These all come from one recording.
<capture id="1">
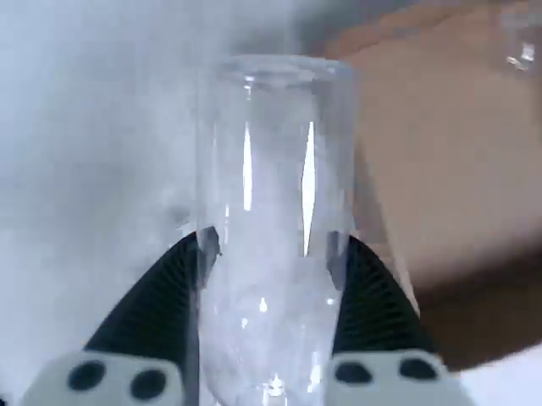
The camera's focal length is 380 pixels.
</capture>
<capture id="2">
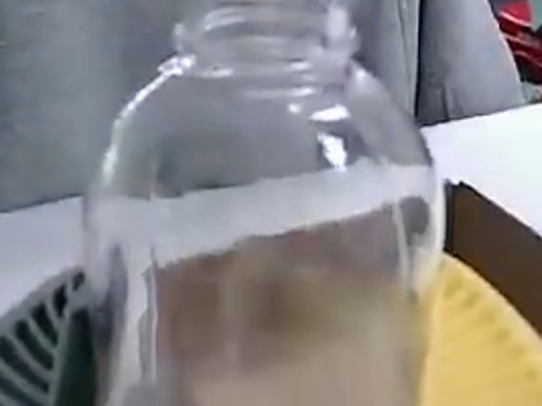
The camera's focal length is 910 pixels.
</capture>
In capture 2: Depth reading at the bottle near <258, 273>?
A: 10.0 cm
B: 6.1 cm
A
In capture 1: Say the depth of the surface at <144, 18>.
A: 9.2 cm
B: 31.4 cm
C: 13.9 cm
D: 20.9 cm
D
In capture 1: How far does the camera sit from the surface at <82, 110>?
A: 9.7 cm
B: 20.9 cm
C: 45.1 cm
B
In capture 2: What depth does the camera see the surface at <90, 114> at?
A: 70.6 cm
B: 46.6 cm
B
